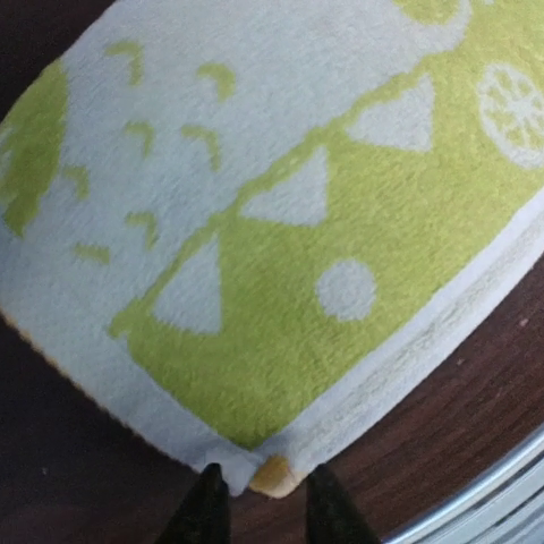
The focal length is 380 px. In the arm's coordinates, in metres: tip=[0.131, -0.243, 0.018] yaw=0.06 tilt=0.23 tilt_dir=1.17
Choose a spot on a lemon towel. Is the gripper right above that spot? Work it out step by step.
Lemon towel: pixel (247, 210)
Spot straight below the gripper: (262, 451)
Error right in the image ≈ -0.004 m
Error up in the image ≈ 0.069 m
Image right, in the arm's axes = (cos(yaw), sin(yaw)) = (cos(0.06), sin(0.06)) = (0.998, 0.060)
Image up, in the arm's axes = (-sin(yaw), cos(yaw)) = (-0.060, 0.998)
Move = error right × image right + error up × image up = -0.004 × (0.998, 0.060) + 0.069 × (-0.060, 0.998) = (-0.008, 0.069) m
New position = tip + move = (0.131, -0.243) + (-0.008, 0.069) = (0.123, -0.174) m
Distance to move = √((-0.008)² + 0.069²) = 0.069 m
Lined up (within 0.02 m)? 0.069 ≥ 0.02, so no
